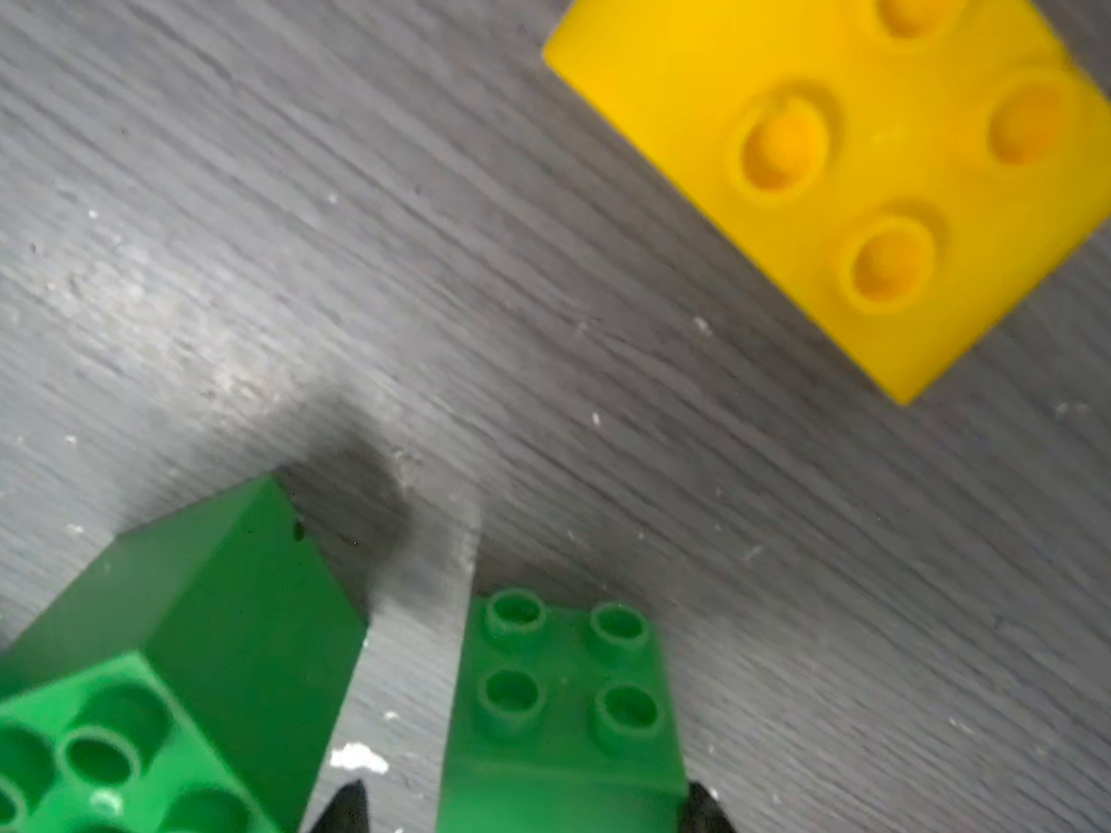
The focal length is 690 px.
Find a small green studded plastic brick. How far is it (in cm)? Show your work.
Position in the image: (549, 792)
Opposite edges: (443, 769), (685, 800)
Apparent size = √((685 − 443)² + (800 − 769)²) = 244 px
Real size ≈ 3.1 cm
Distance = focal length × real size / apparent size = 690 × 3.1 / 244 = 8.8 cm
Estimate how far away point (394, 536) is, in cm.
10.9
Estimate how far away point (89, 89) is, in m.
0.086
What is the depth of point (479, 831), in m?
0.089
